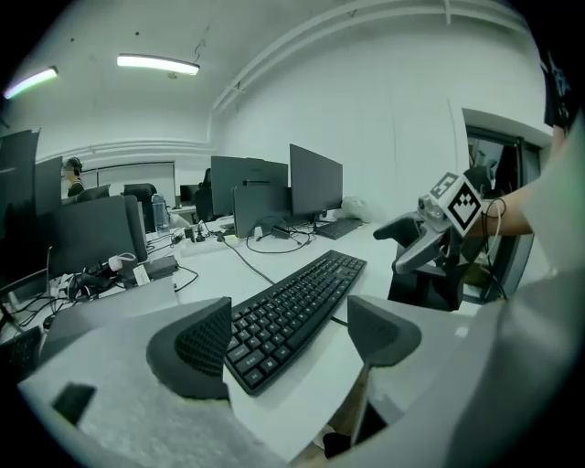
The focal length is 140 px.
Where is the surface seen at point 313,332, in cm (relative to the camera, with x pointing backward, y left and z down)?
(-18.8, -3.3, 15.9)

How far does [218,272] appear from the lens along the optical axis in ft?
1.216

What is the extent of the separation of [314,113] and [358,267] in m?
1.724

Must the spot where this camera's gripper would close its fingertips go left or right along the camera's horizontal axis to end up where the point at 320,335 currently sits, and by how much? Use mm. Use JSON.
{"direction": "right", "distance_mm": 38}

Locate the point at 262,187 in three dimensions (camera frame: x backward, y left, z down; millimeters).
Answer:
(-633, 145, -209)

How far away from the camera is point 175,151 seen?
2.013 m

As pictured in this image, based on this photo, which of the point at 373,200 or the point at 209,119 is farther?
the point at 209,119

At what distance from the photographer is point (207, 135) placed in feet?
7.336

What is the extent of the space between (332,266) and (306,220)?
0.608 meters

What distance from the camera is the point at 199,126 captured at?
2.071 m

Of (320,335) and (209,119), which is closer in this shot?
(320,335)

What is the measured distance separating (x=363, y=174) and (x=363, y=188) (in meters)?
0.136

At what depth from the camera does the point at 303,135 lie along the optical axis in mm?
1460

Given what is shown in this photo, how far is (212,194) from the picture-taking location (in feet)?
2.229

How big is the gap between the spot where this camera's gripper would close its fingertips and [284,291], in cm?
18.8

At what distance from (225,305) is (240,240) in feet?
1.939

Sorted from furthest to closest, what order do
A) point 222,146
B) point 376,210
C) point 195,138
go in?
point 222,146
point 195,138
point 376,210

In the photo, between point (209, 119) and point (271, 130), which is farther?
point (209, 119)

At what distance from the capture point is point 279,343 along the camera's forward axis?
0.538ft

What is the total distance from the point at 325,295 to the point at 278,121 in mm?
2213

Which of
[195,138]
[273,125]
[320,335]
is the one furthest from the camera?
[195,138]

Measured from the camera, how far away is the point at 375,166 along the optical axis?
3.450 feet

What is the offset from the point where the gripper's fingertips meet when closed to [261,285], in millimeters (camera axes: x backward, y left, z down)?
(-218, 87, 83)

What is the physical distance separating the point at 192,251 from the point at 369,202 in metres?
1.320

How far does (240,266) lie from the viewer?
0.414 m

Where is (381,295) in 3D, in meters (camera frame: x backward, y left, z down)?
(-0.278, -0.210, 0.153)

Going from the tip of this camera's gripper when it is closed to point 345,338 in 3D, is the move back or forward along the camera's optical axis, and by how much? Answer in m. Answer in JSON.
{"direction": "forward", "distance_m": 0.077}
